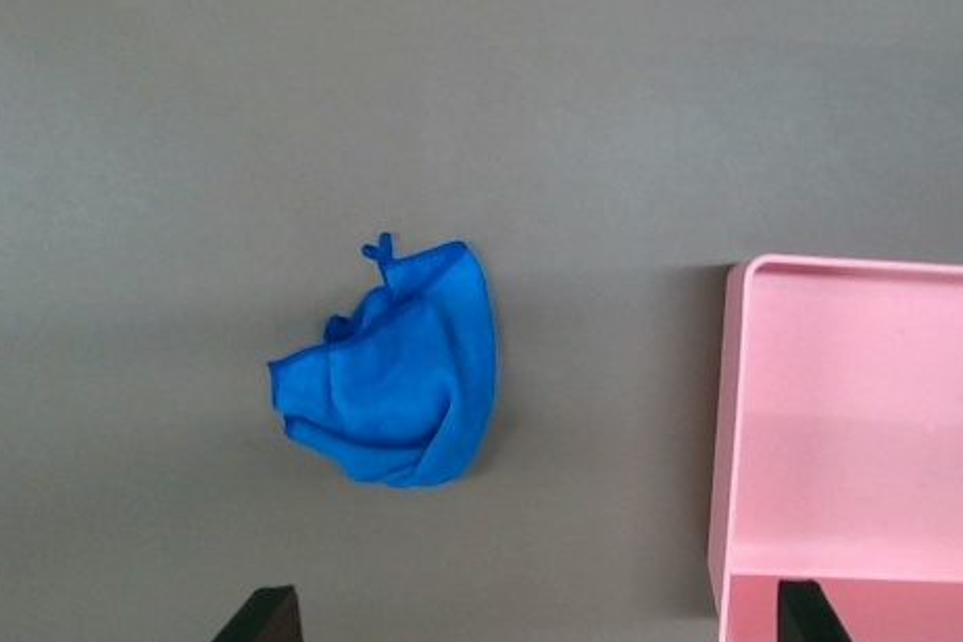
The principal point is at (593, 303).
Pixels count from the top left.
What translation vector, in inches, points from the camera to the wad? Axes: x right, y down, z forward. [-4.9, 1.7, 20.4]
